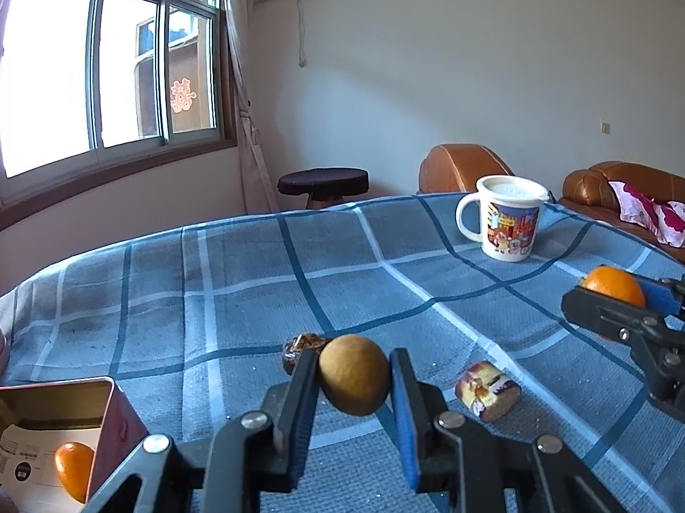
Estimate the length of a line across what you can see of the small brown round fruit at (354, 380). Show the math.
Physical span: about 2.9 cm
Edges: (354, 334), (354, 416)
Span in pixels = 416 - 334 = 82 px
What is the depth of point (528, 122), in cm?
205.7
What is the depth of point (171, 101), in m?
1.534
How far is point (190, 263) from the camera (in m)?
0.350
